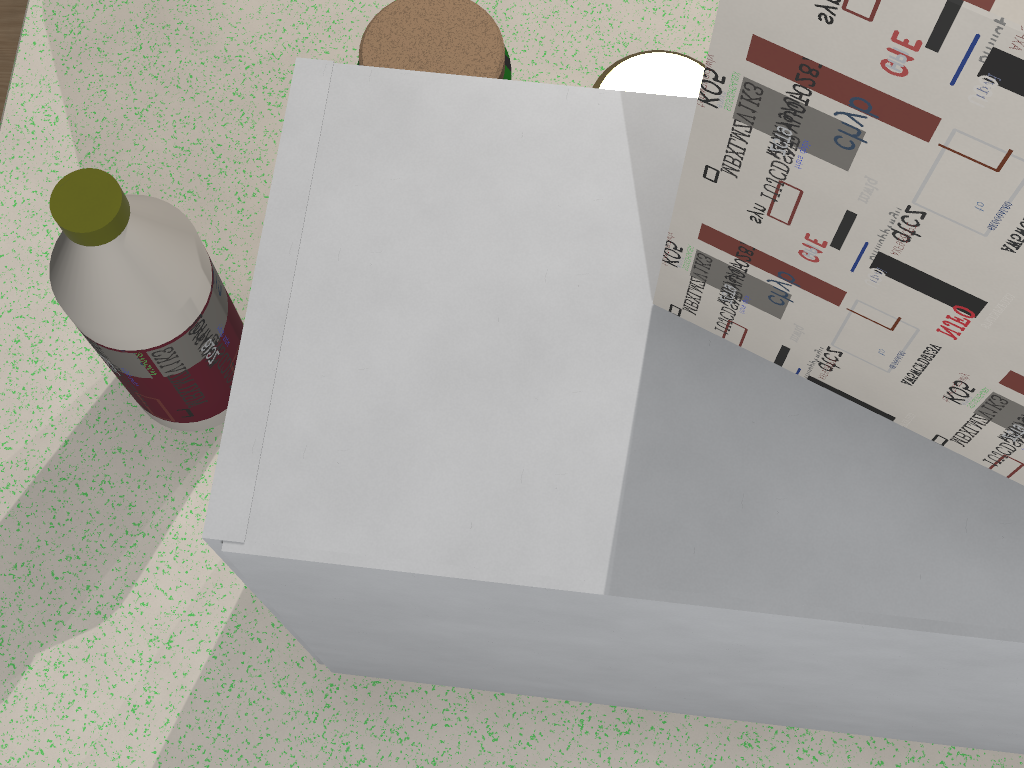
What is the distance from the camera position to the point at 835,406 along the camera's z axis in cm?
46.8

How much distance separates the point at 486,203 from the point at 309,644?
24.0 centimetres

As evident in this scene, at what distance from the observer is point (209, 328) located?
26.25 inches

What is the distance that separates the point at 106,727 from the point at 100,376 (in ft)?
0.625

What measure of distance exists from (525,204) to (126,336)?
226mm

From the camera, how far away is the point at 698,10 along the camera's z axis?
84.6 cm

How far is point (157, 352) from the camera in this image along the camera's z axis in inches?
25.58

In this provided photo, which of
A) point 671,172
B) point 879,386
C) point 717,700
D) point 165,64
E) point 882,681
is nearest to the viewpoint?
point 879,386

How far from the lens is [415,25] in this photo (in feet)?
2.339

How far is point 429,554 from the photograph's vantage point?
45.2 centimetres

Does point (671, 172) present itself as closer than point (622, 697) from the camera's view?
Yes

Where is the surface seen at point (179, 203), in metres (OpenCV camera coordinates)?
(-0.192, -0.104, 0.805)

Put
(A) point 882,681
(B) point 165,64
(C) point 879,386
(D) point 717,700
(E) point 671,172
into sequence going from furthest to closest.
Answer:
(B) point 165,64 > (D) point 717,700 > (A) point 882,681 > (E) point 671,172 > (C) point 879,386

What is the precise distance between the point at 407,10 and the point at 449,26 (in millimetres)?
24

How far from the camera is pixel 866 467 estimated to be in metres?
0.461

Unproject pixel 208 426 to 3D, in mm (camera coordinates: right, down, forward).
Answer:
(-165, 23, 755)

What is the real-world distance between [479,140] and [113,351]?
0.777 feet

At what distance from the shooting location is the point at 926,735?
67.3cm

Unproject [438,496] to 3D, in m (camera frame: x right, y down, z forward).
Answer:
(-0.024, 0.037, 0.459)

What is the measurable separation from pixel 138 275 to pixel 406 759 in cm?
27.6

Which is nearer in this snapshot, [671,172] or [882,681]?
[671,172]

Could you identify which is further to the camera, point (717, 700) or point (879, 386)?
point (717, 700)

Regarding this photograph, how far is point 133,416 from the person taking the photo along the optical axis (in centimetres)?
76.1
